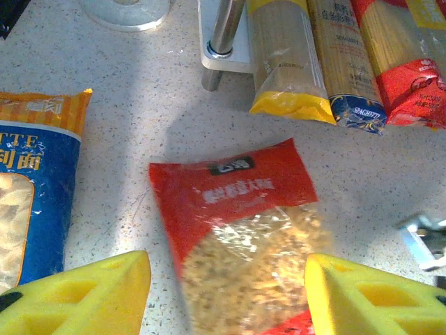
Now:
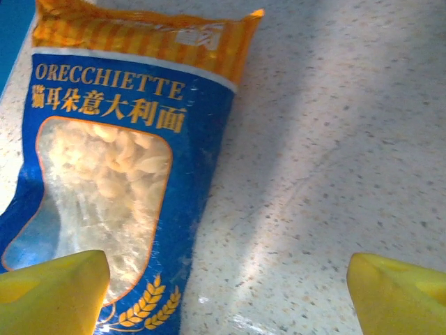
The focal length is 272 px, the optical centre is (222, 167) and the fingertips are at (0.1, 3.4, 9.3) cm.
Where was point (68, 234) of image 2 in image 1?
out of view
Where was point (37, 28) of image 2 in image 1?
out of view
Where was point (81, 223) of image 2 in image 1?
out of view
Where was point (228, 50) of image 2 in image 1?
[70, 113]
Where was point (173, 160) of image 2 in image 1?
[35, 190]
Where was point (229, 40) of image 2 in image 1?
[70, 107]
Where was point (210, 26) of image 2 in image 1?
[52, 99]
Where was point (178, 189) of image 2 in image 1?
[43, 212]
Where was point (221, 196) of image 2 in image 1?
[81, 222]
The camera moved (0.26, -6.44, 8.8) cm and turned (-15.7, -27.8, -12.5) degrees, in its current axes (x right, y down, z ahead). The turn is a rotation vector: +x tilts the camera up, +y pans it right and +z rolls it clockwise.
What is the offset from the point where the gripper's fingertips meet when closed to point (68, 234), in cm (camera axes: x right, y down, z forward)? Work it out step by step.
In image 1: out of view, so can't triangulate
Estimated depth ≈ 19.1 cm
Right of the camera ≈ -11.0 cm
Down from the camera ≈ 4.7 cm
From the fingertips = (right, down, depth) - fingertips = (-11.0, 4.7, 19.1) - (0.1, 3.4, 9.3) = (-11.1, 1.3, 9.8) cm
If I closed now, would that point be between the fingertips? no
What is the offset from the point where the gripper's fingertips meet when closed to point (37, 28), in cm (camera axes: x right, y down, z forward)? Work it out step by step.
In image 1: out of view, so can't triangulate
Estimated depth ≈ 20.6 cm
Right of the camera ≈ -14.3 cm
Down from the camera ≈ -10.6 cm
From the fingertips = (right, down, depth) - fingertips = (-14.3, -10.6, 20.6) - (0.1, 3.4, 9.3) = (-14.4, -14.0, 11.3) cm
If I closed now, would that point be between the fingertips? no
